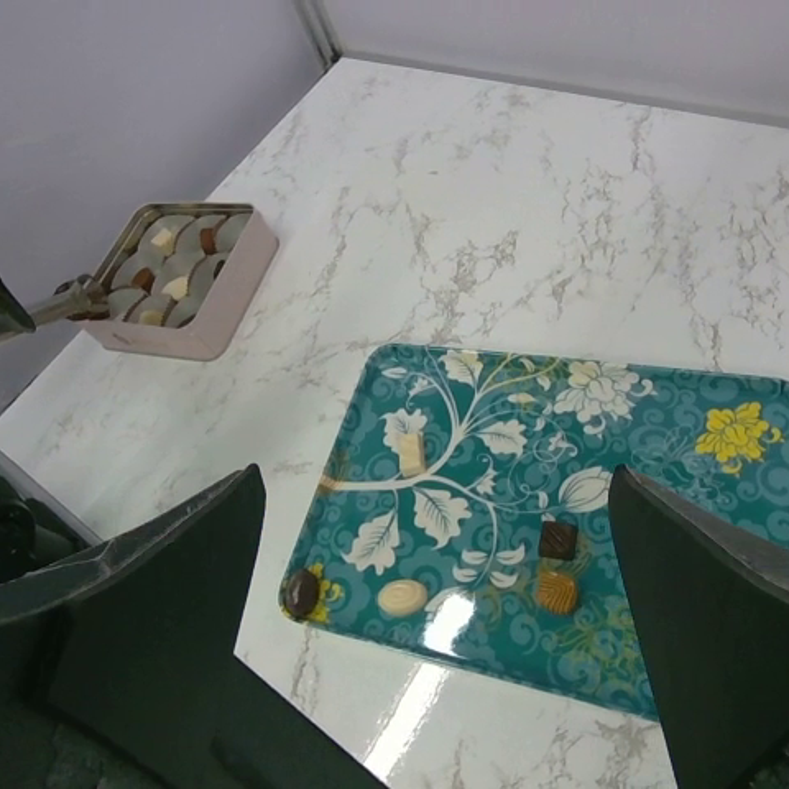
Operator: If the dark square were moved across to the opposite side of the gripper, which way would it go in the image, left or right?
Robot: Left.
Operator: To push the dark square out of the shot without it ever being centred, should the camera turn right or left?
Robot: Left.
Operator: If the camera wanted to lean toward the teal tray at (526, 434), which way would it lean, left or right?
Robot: Right.
